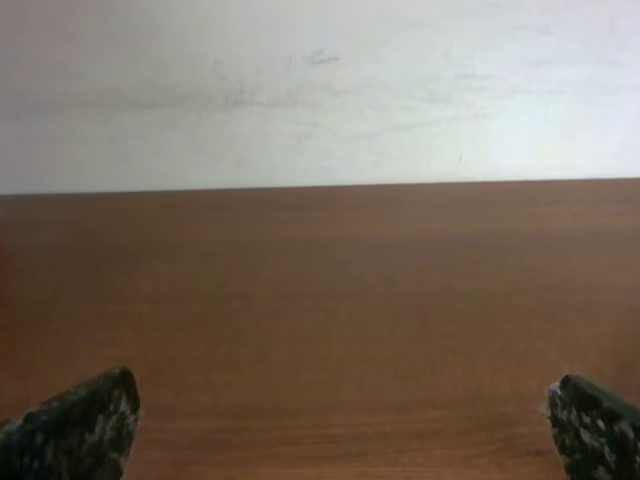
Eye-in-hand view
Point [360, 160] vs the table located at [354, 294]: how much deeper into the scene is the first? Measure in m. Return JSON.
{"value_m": 0.203}
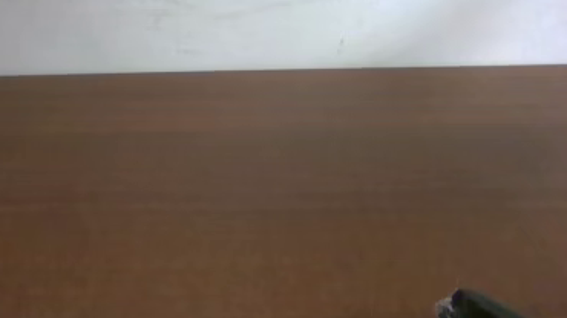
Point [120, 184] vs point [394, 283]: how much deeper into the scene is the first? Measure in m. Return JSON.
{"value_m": 0.072}
